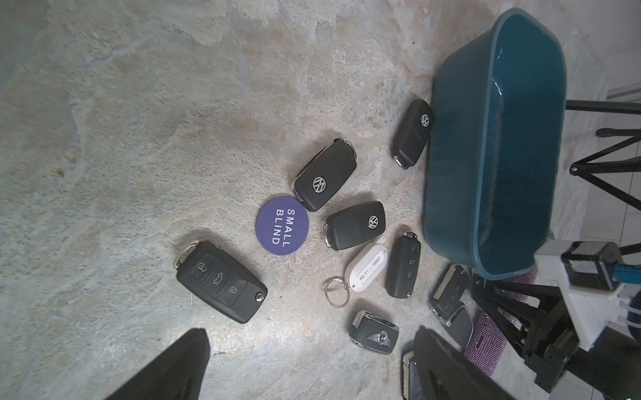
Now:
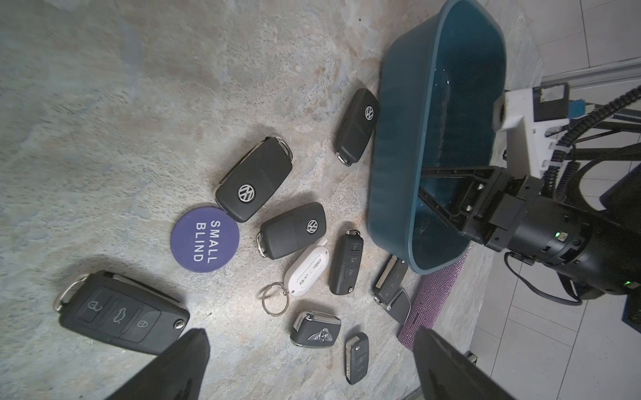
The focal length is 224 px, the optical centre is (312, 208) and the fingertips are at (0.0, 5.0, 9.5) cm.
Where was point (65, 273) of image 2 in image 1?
[182, 240]
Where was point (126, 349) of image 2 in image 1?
[217, 312]
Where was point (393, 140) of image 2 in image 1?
[449, 143]
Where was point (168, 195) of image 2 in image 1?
[257, 184]
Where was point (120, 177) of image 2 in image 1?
[226, 166]
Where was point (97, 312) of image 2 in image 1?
[203, 272]
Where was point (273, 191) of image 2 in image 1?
[339, 187]
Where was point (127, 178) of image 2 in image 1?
[230, 167]
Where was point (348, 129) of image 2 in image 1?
[406, 134]
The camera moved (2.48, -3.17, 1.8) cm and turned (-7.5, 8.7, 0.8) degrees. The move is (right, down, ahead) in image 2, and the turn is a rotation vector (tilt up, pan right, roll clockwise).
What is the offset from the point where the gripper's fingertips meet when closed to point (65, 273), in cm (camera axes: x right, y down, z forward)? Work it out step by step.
Match in image 1: (182, 240)
Lens distortion: small
Corrected for the turn = (182, 240) rotated by (7.5, -8.7, -0.8) degrees = (134, 215)
Shift in x = 134 − 65 = 69 px
Pixels from centre = 134 − 312 = -178 px
Depth = (focal length × move right − pixels from centre × move ahead) / shift = (224 × 2.48 − (-178) × 1.8) / 69 = (555.52 − (-320.4)) / 69 = 875.92 / 69 = 12.7 cm
Right of the camera ≈ -14.0 cm
Down from the camera ≈ 3.4 cm
Offset = (right, down, depth) − fingertips = (-14.0, 3.4, 12.7) − (0.0, 5.0, 9.5) = (-14.0, -1.6, 3.2) cm
Between the fingers? no
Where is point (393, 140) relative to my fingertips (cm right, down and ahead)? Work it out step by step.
Match in image 1: (449, 143)
Lens distortion: small
Corrected for the turn = (449, 143) rotated by (7.5, -8.7, -0.8) degrees = (410, 115)
Shift in y = 115 − 140 = -25 px
Pixels from centre = 115 − 208 = -93 px
Depth = (focal length × move down − pixels from centre × move ahead) / shift = (224 × (-3.17) − (-93) × 1.8) / (-25) = (-710.08 − (-167.4)) / (-25) = -542.68 / (-25) = 21.7 cm
Right of the camera ≈ 7.9 cm
Down from the camera ≈ -6.3 cm
Offset = (right, down, depth) − fingertips = (7.9, -6.3, 21.7) − (0.0, 5.0, 9.5) = (7.9, -11.3, 12.2) cm
Between the fingers? no
